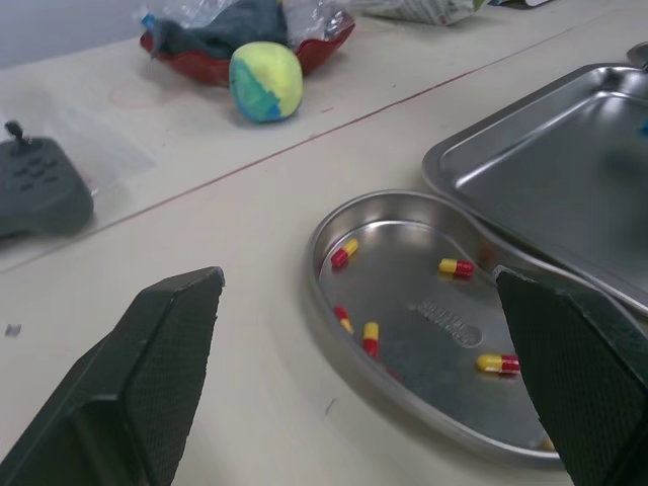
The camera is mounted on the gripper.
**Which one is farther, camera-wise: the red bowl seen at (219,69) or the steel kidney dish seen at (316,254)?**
The red bowl

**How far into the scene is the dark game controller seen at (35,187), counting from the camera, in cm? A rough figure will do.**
24 centimeters

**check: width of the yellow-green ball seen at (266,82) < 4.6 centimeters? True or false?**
False

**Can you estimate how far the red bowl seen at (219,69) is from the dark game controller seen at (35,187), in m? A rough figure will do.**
0.22 meters

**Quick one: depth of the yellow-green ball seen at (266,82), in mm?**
336 millimeters

